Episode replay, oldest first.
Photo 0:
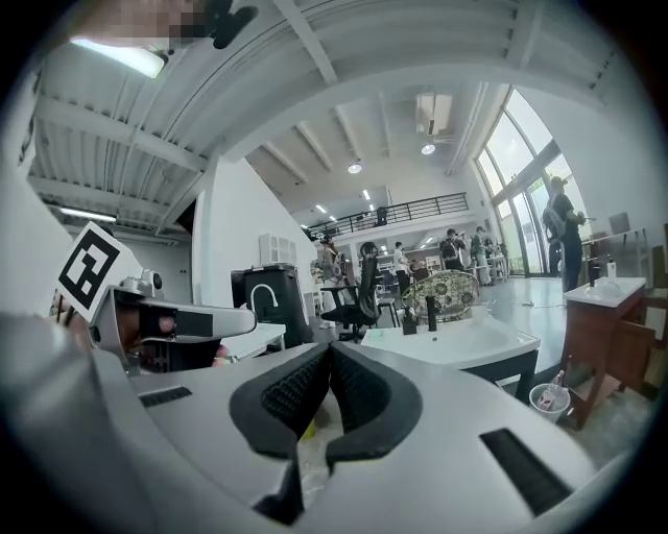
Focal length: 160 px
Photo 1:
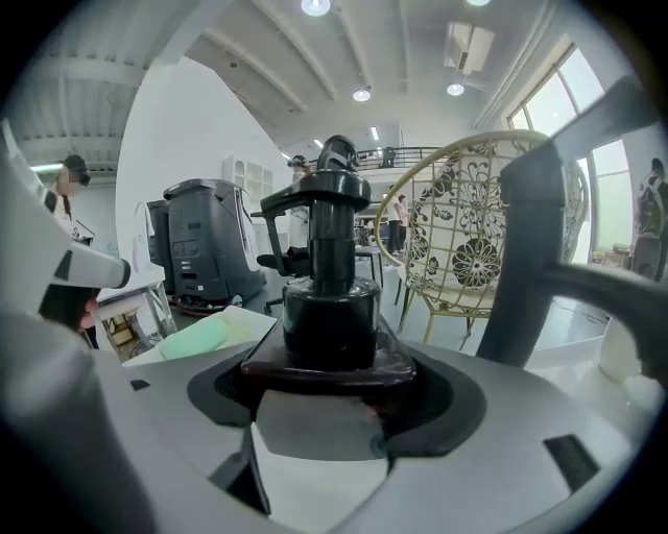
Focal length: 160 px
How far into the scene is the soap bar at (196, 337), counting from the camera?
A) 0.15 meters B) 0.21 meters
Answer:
A
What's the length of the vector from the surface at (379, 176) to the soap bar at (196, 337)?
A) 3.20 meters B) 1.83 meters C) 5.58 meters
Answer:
C
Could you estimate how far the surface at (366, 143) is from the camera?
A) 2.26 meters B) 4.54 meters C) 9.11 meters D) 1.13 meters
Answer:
B
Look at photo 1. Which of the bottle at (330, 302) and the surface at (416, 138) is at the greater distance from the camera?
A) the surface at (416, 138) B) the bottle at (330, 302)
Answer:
A
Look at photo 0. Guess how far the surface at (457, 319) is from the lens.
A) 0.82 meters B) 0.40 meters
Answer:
A
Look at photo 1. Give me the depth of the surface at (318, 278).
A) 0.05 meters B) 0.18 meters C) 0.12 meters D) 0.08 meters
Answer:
D
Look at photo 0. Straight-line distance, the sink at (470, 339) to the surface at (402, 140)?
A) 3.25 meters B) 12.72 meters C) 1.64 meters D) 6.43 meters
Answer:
D
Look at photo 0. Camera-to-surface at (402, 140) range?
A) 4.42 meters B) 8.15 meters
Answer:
A
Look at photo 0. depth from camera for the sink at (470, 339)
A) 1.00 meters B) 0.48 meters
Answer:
B
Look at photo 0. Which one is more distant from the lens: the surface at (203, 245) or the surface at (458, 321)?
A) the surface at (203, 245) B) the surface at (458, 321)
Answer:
A
